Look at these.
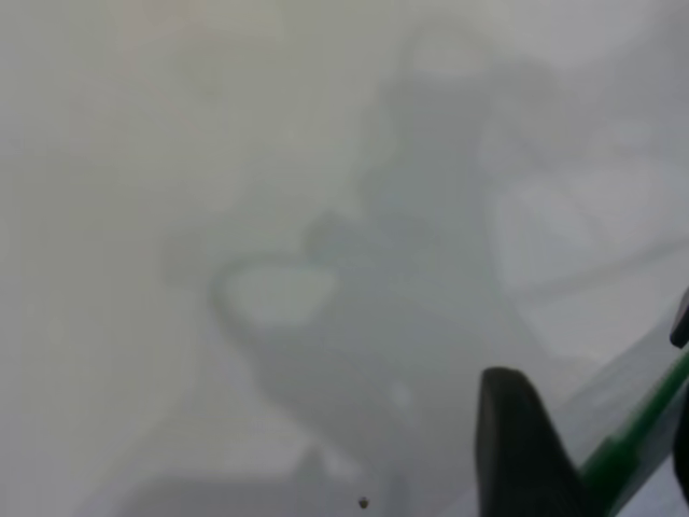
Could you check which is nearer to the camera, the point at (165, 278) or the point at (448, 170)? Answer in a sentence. Comparing the point at (165, 278) and the point at (448, 170), the smaller distance from the camera belongs to the point at (165, 278).
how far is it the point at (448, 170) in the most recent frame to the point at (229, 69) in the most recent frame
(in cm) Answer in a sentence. The vector from the point at (448, 170) in the most recent frame to the point at (229, 69) in the most recent frame has a length of 12.4 cm.
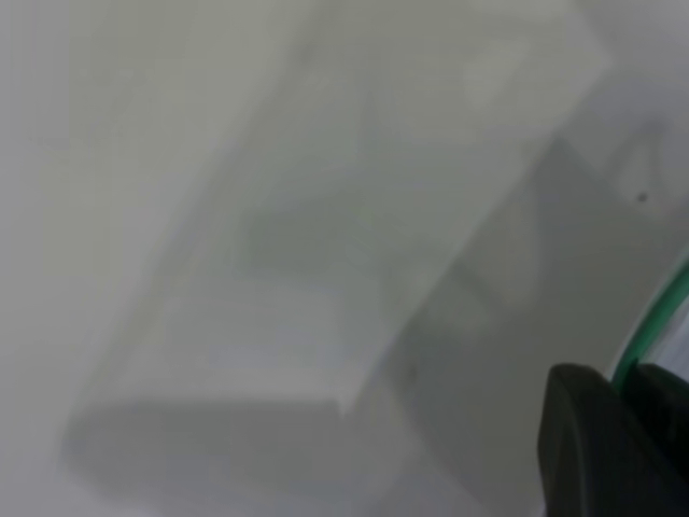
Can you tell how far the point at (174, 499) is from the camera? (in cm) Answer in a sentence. The picture puts the point at (174, 499) at a depth of 24.4 cm.
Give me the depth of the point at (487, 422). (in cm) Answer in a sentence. The estimated depth of the point at (487, 422) from the camera is 27.3 cm.
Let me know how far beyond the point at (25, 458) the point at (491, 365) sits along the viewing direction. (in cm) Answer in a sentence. The depth gap between the point at (25, 458) and the farther point at (491, 365) is 4.1 cm.
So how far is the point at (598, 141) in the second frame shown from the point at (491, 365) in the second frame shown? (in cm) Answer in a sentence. As the crow flies, the point at (598, 141) in the second frame shown to the point at (491, 365) in the second frame shown is 11.6 cm.
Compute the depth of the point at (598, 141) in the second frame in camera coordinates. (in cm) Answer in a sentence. The distance from the camera to the point at (598, 141) in the second frame is 30.5 cm.
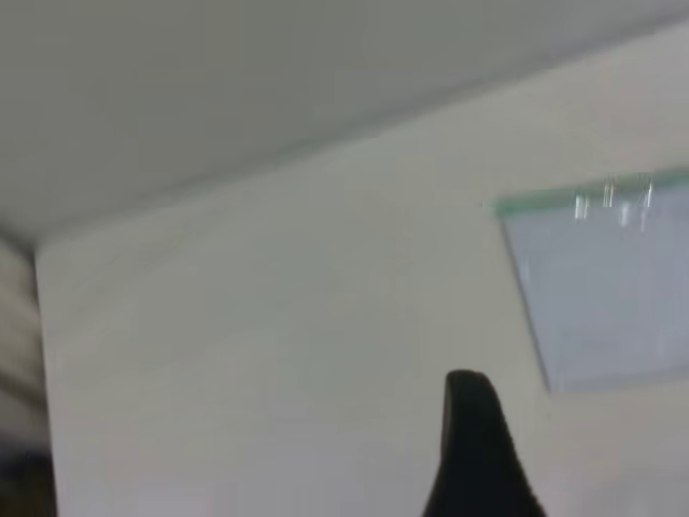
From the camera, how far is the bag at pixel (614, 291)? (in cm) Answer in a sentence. From where the picture was taken, the bag at pixel (614, 291) is about 70.0 cm away.
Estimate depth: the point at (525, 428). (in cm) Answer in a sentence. From the viewpoint of this photo, the point at (525, 428) is 65.0 cm away.
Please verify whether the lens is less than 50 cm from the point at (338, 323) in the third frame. no
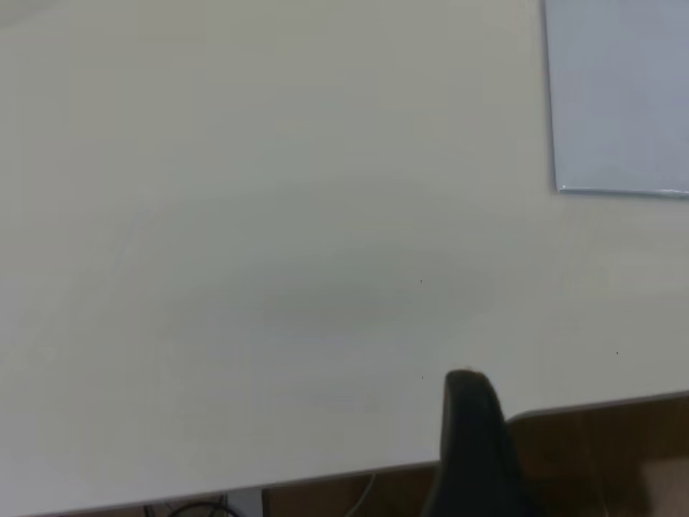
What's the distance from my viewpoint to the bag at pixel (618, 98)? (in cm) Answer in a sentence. Measured from the camera, the bag at pixel (618, 98) is 57.0 cm away.
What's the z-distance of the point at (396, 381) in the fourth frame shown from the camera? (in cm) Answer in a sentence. Along the camera's viewing axis, the point at (396, 381) in the fourth frame shown is 47.1 cm out.
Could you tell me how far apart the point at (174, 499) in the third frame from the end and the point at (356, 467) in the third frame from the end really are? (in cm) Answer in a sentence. Measured in 3D, the distance from the point at (174, 499) in the third frame from the end to the point at (356, 467) in the third frame from the end is 6.9 cm.
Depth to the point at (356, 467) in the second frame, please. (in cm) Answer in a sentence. The distance between the lens and the point at (356, 467) in the second frame is 25.9 cm.
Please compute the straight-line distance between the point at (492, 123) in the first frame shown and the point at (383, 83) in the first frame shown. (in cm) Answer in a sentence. Going straight from the point at (492, 123) in the first frame shown to the point at (383, 83) in the first frame shown covers 6.2 cm.
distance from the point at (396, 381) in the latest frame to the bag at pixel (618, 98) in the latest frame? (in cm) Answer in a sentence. From the point at (396, 381) in the latest frame to the bag at pixel (618, 98) in the latest frame it is 31.6 cm.
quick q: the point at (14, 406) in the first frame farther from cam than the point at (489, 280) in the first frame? no
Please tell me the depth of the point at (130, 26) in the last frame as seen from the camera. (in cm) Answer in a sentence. In camera coordinates, the point at (130, 26) in the last frame has a depth of 63.0 cm.
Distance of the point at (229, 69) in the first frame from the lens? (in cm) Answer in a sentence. The point at (229, 69) in the first frame appears at a camera distance of 34.2 cm.
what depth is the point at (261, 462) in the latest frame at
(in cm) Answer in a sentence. The picture puts the point at (261, 462) in the latest frame at a depth of 45.0 cm.
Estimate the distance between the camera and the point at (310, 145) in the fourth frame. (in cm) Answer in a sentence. The picture puts the point at (310, 145) in the fourth frame at a depth of 56.4 cm.
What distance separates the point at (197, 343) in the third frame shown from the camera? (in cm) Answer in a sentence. The distance between the camera and the point at (197, 343) in the third frame shown comes out to 74.2 cm.
